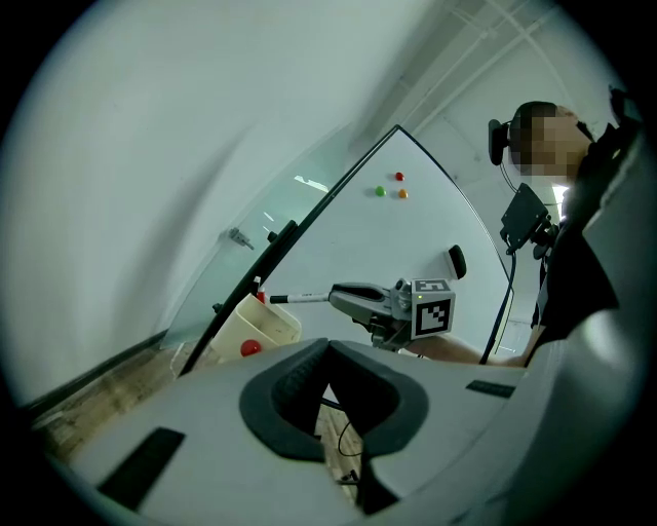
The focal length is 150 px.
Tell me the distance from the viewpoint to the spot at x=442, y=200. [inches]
17.8 inches

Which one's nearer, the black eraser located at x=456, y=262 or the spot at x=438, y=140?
the black eraser located at x=456, y=262

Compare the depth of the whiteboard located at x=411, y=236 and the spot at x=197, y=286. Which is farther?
the spot at x=197, y=286

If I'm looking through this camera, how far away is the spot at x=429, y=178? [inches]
17.6 inches

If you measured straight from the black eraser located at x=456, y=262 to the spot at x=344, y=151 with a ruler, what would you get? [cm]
161.2 centimeters

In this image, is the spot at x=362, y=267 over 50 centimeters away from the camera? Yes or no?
no

